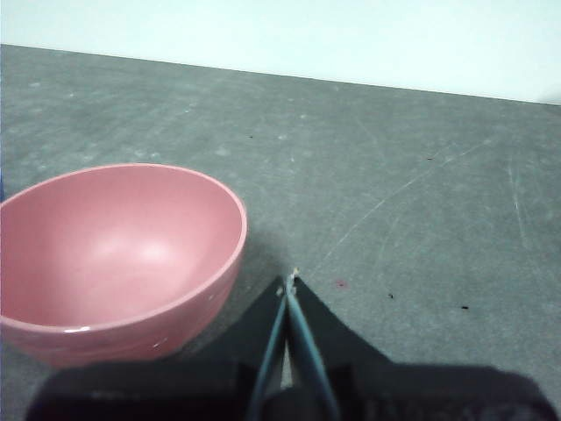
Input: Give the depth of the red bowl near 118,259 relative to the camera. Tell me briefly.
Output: It's 28.0cm away.
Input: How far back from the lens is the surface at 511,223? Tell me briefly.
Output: About 38.6cm.
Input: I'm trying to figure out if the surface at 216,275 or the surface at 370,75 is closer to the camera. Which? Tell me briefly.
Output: Going with the surface at 216,275.
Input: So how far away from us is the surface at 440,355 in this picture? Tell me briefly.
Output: Estimated at 25.7cm.
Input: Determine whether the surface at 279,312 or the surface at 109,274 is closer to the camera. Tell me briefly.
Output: That would be the surface at 279,312.
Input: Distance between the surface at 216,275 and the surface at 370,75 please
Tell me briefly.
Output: Close to 64.0cm.
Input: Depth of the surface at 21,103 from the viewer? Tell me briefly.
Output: Depth: 55.3cm.
